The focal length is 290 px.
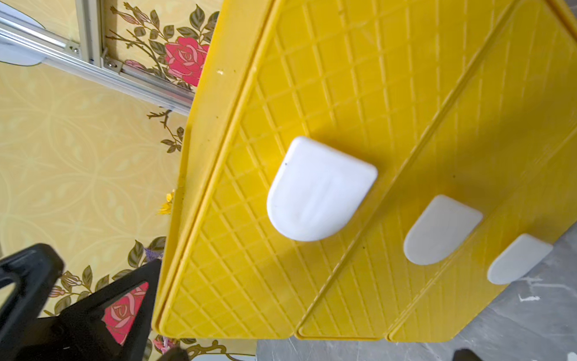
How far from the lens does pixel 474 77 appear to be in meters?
0.104

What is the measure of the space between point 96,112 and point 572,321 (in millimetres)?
771

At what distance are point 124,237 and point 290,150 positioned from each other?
23.39 inches

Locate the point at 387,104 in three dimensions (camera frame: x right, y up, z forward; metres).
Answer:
(0.035, 0.025, 0.102)

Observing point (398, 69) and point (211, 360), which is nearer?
point (398, 69)

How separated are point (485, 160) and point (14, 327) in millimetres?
210

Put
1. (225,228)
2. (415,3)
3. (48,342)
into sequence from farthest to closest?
(48,342) → (225,228) → (415,3)

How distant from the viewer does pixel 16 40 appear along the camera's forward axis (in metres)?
0.609

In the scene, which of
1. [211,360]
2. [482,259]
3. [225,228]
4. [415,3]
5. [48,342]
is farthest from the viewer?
[211,360]

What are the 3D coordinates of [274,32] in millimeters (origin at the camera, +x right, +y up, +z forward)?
(-3, 39, 85)

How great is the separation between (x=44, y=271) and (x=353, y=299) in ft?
0.475

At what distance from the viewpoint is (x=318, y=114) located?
9.9 cm

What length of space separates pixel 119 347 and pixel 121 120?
556 mm

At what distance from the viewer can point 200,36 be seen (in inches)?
22.61

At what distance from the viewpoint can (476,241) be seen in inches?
6.02

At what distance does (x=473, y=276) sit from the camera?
171mm

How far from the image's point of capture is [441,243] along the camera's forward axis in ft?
0.462

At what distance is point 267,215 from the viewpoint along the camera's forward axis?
115 mm

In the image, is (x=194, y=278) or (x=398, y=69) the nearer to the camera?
(x=398, y=69)

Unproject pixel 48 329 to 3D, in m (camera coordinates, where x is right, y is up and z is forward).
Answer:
(-0.156, -0.091, 0.202)

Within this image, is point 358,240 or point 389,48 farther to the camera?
point 358,240

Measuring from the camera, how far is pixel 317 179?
0.328ft

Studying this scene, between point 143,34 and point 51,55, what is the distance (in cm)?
19.2
